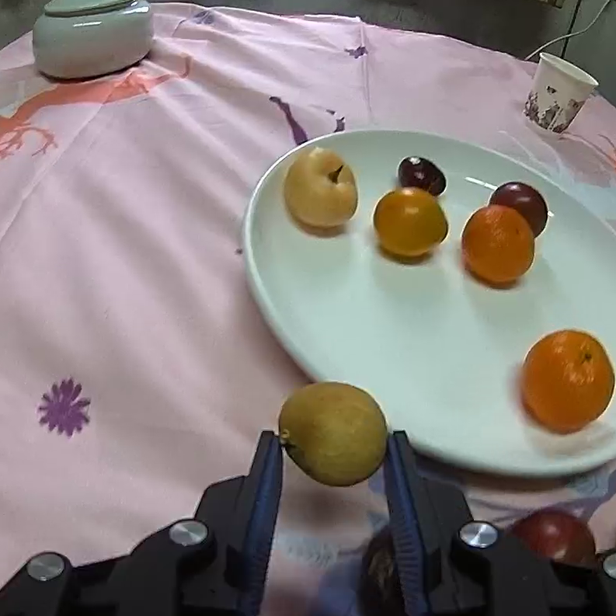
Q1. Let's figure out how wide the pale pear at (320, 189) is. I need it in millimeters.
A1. 42mm

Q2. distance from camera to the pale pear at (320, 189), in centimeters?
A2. 24.9cm

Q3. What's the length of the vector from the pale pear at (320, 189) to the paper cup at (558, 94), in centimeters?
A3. 34.4cm

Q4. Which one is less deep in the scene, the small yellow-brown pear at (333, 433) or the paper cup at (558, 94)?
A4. The small yellow-brown pear

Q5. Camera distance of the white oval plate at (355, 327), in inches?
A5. 9.1in

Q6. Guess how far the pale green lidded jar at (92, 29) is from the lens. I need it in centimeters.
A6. 35.9cm

